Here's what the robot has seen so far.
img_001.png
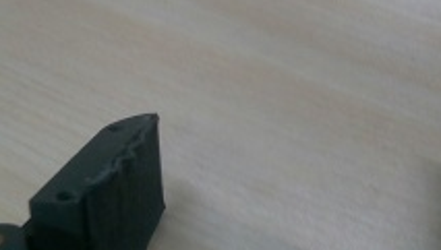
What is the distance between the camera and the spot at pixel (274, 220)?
10.9 cm.

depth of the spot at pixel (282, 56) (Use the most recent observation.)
13.0 cm.

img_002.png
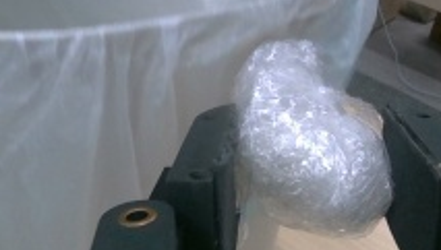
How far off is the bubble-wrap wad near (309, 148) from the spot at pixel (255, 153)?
1.1 cm.

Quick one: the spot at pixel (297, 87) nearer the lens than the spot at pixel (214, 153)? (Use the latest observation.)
No.

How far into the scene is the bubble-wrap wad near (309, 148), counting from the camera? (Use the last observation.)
9.2 cm.

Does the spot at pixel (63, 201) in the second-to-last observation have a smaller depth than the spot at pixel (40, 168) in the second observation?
Yes.

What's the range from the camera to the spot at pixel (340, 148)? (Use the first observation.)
11.6 cm.

